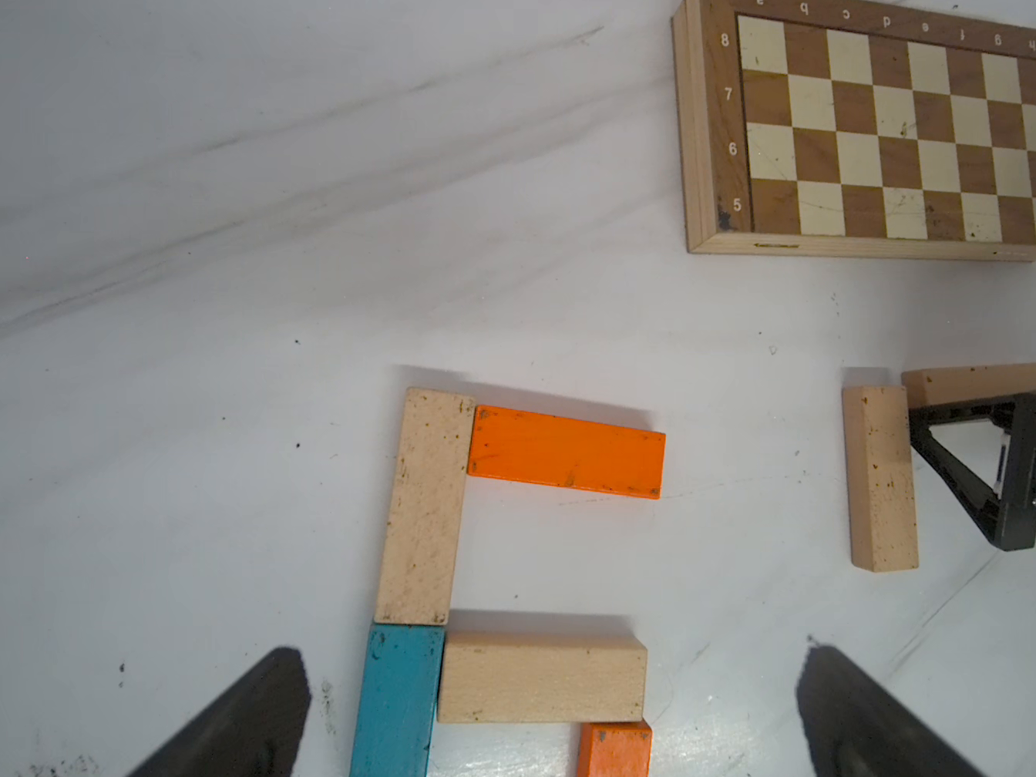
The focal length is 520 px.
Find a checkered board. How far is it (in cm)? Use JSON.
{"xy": [879, 129], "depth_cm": 26.7}
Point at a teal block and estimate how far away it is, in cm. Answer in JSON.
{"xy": [405, 650], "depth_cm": 20.7}
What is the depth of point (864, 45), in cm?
26.9
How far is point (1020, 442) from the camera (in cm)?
20.8
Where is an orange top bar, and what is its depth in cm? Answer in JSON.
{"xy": [529, 447], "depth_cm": 22.6}
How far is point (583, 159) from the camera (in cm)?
25.9
